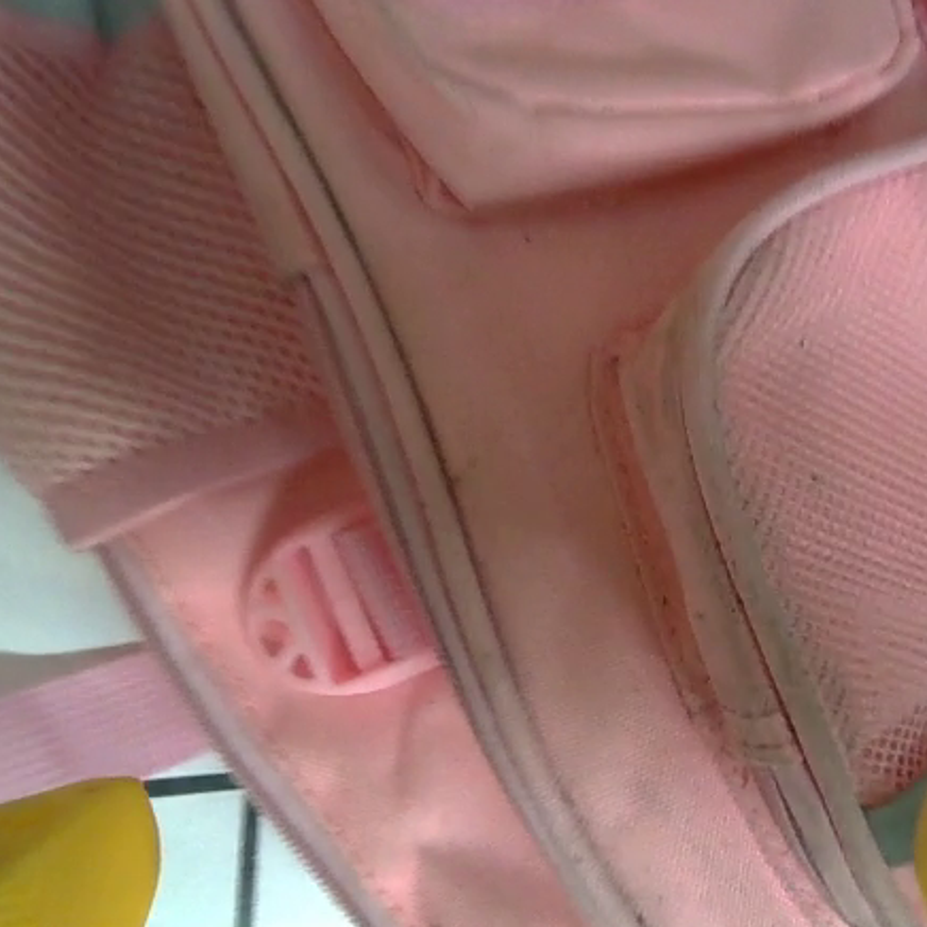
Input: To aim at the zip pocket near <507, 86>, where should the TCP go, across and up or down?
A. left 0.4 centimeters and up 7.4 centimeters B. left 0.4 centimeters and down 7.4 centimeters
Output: A
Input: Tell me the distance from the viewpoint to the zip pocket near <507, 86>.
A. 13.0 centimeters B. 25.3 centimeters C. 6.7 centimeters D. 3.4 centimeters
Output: A
